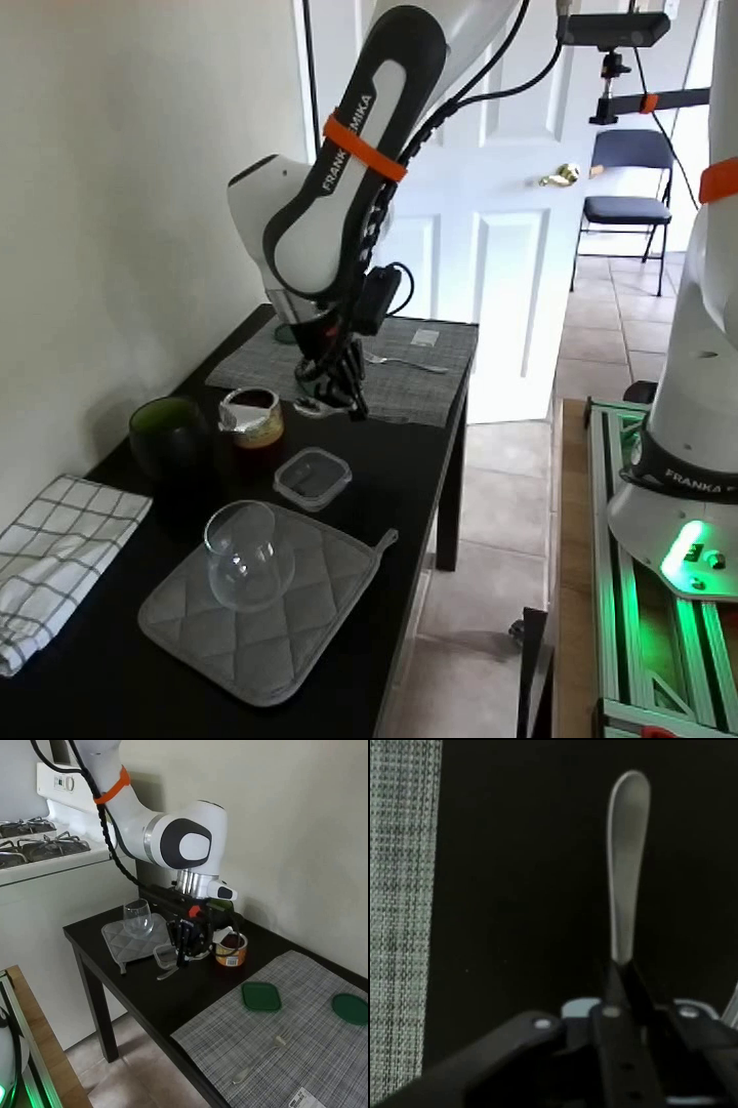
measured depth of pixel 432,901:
0.24 m
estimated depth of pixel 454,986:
0.24 m
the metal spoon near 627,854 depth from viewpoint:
0.18 m
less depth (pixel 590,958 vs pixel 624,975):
pixel 624,975
